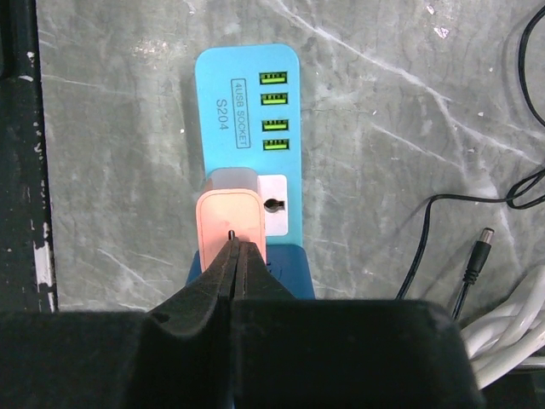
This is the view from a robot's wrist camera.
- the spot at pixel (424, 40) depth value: 193 mm.
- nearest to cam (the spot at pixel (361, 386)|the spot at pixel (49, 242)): The spot at pixel (361, 386).
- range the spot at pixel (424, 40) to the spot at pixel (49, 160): 222 mm.
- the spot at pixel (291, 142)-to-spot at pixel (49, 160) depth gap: 34 mm.
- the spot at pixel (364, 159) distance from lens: 215 mm.
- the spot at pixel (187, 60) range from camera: 196 mm.
